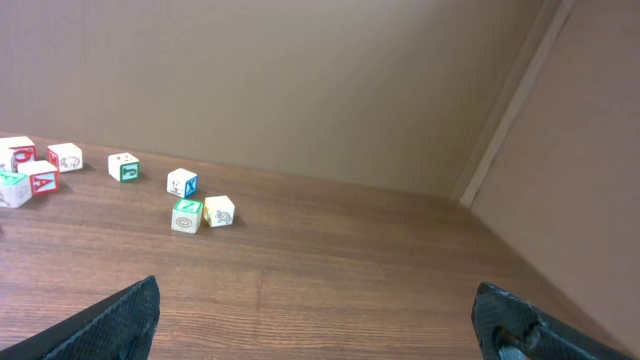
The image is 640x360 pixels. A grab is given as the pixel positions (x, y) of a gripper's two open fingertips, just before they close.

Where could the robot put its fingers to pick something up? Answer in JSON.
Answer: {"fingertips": [[160, 194], [204, 183]]}

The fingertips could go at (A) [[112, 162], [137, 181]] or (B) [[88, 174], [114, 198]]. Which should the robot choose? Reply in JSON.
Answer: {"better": "A", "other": "misses"}

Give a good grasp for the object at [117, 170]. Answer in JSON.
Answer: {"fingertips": [[100, 171], [146, 172]]}

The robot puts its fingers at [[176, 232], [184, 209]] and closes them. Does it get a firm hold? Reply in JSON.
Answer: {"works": true}

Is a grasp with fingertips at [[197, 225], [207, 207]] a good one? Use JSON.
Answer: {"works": false, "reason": "finger_hits_object"}

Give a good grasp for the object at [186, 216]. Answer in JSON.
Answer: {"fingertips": [[166, 219], [205, 225]]}

